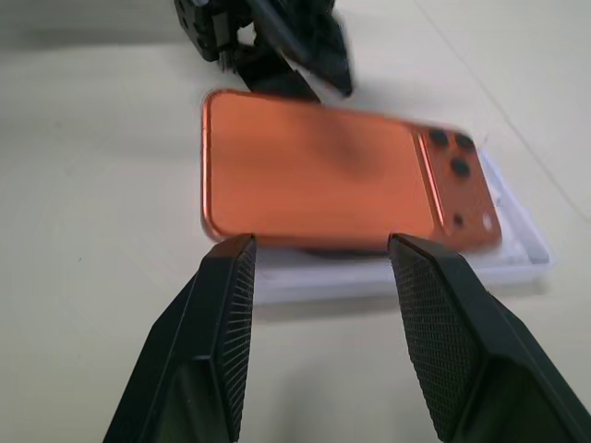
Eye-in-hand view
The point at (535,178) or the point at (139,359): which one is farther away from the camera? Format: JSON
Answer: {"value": "point at (535,178)"}
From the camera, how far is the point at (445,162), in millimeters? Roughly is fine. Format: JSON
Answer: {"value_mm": 205}
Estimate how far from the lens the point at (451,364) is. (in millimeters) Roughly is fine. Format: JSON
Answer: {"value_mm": 65}
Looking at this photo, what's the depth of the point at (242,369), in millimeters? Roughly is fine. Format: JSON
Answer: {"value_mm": 73}
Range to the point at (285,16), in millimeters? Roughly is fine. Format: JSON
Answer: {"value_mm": 150}
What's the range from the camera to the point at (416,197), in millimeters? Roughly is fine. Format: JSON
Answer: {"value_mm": 187}
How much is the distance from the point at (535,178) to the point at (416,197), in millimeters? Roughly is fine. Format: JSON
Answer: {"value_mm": 144}
